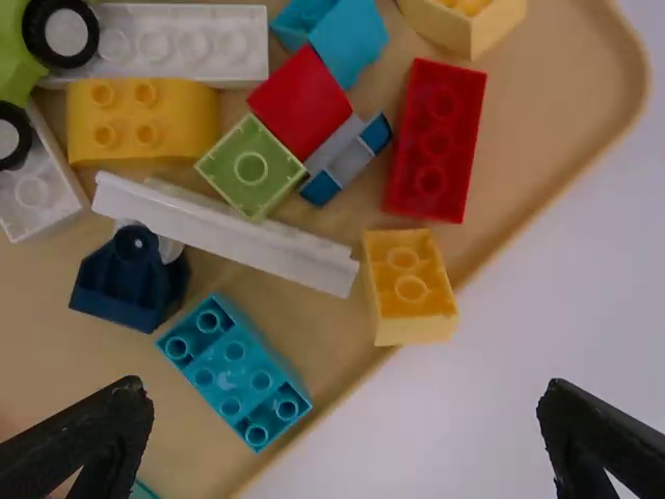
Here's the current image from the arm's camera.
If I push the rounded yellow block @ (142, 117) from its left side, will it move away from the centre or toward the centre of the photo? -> Toward the centre
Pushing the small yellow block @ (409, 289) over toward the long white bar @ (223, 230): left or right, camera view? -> Left
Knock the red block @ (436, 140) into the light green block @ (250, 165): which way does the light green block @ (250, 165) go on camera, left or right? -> Left
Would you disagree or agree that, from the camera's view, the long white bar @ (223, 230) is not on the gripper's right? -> Agree
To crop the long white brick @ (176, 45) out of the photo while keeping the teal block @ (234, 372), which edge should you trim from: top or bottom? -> Top
